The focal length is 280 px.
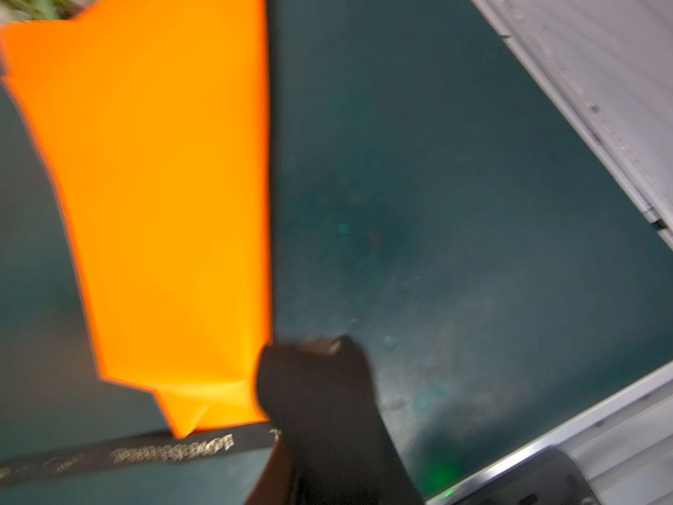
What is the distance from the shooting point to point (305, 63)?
0.283m

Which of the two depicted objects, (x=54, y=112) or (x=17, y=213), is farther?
(x=17, y=213)

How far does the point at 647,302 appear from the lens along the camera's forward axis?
0.226 m

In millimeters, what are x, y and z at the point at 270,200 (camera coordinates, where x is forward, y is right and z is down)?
(276, -65, -48)

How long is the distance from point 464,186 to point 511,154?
48mm

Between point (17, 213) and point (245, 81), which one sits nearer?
point (245, 81)

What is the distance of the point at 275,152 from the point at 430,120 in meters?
0.150

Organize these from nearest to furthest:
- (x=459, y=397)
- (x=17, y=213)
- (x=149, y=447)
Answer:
(x=459, y=397), (x=149, y=447), (x=17, y=213)

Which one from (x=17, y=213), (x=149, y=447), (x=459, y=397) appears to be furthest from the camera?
(x=17, y=213)

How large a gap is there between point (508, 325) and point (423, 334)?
68 millimetres

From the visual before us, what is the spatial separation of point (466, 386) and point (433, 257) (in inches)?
4.07

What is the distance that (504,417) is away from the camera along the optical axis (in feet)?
0.767

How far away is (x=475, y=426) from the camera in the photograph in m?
0.236

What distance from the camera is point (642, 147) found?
235 mm

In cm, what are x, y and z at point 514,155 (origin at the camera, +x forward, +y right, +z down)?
(24.9, 15.6, -8.0)

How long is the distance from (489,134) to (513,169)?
0.035 metres

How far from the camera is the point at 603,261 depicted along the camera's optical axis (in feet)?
0.764

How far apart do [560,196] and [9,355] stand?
56.9 cm

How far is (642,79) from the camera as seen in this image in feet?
0.765

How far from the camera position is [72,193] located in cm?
27.1

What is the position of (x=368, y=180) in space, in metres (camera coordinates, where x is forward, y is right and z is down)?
(0.265, 0.030, -0.064)

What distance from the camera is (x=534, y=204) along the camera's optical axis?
0.799 feet

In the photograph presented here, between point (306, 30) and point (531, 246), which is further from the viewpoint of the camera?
point (306, 30)
